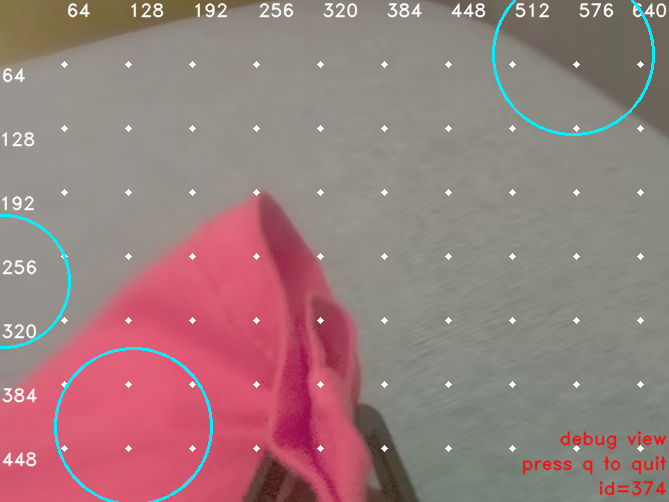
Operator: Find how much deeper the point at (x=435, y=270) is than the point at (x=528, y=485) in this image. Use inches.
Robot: Depth difference is 2.2 inches.
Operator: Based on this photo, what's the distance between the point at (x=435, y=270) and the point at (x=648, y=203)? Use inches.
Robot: 3.5 inches
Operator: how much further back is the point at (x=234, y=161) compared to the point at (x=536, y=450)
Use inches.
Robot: Something like 3.7 inches.
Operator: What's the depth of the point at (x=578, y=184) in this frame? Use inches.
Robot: Its depth is about 9.6 inches.
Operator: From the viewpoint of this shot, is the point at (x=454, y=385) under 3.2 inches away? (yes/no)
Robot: no
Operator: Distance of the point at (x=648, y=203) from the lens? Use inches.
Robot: That's 9.3 inches.
